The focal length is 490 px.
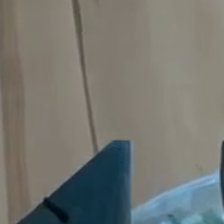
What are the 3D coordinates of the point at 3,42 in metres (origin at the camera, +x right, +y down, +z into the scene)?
(-0.059, -0.038, 0.270)

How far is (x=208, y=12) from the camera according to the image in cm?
27.8

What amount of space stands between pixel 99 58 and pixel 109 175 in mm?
185

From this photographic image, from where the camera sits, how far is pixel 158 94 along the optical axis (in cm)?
25.8

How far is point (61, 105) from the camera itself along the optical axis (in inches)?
10.07

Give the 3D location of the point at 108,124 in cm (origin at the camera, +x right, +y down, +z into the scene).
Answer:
(-0.2, 0.6, 25.2)

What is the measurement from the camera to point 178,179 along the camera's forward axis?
24.1 cm

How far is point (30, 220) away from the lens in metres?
0.07

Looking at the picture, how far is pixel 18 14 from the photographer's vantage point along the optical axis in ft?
0.91

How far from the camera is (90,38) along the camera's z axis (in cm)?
27.1

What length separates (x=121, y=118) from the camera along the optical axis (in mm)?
253

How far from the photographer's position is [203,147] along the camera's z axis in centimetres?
24.8

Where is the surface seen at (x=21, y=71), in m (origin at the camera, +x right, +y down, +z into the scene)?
(-0.048, -0.022, 0.263)
